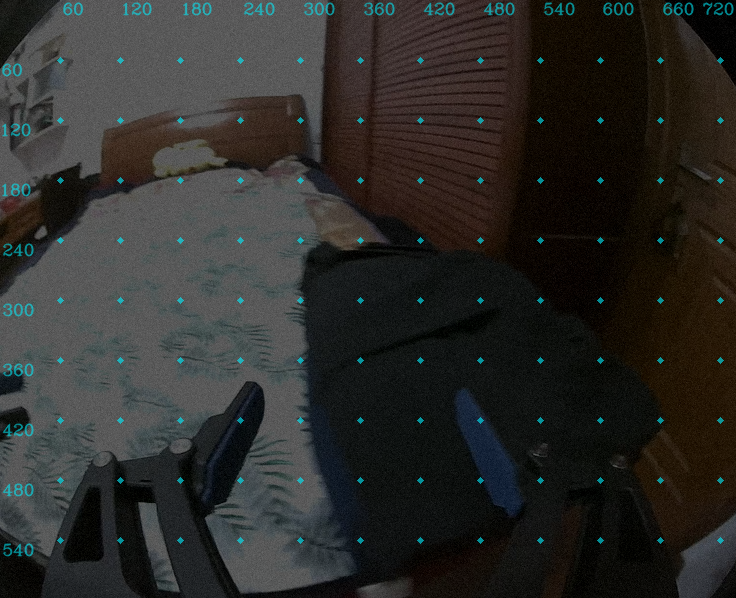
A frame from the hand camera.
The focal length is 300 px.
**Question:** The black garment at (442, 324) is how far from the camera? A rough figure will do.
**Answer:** 21cm

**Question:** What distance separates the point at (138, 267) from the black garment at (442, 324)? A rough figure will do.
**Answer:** 72cm

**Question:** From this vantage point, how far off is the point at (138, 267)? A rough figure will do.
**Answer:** 57cm

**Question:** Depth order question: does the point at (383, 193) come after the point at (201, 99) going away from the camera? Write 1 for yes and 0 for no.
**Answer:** 0

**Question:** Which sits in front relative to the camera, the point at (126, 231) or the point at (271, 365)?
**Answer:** the point at (271, 365)

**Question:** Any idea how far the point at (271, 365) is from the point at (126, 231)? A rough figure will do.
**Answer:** 95cm

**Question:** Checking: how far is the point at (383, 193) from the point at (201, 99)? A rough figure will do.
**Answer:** 161cm

